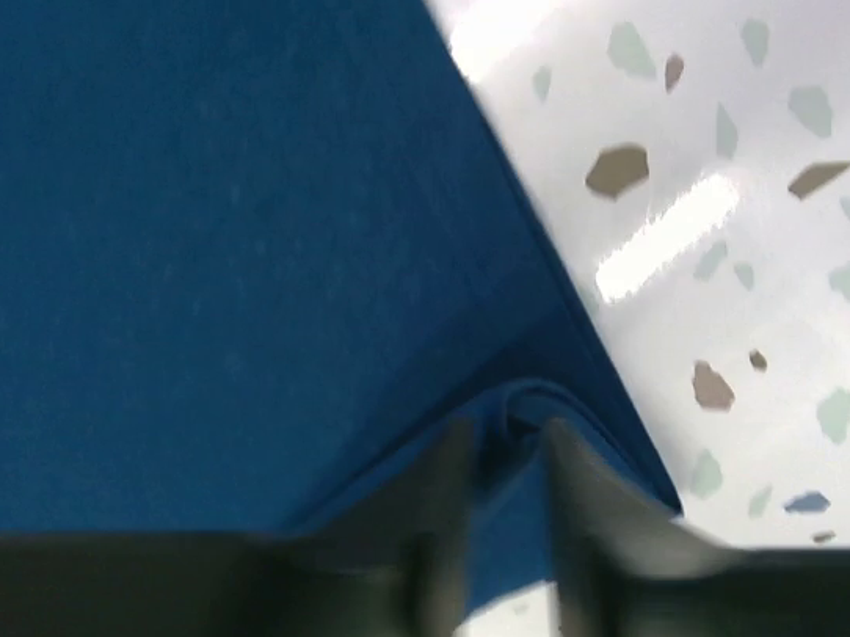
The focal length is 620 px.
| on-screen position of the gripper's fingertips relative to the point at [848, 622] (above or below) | above |
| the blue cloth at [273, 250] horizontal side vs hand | left |
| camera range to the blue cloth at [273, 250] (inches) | 8 |
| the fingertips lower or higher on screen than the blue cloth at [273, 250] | lower |
